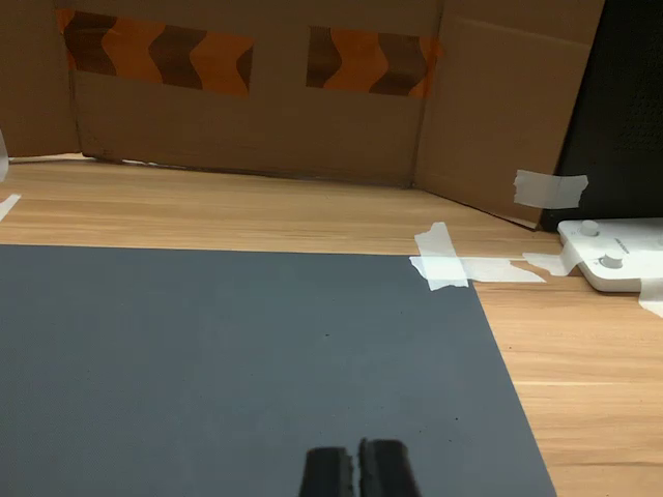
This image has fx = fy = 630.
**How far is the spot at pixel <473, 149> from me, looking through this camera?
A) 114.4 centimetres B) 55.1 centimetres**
B

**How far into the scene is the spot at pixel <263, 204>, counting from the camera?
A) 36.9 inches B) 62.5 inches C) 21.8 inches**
C

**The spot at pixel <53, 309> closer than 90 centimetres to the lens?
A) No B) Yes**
B

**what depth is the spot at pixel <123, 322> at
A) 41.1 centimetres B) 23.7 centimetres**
A

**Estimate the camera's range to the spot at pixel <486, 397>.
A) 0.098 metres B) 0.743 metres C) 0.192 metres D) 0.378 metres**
D

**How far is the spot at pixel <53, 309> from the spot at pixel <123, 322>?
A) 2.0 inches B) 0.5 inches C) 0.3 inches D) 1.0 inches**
A

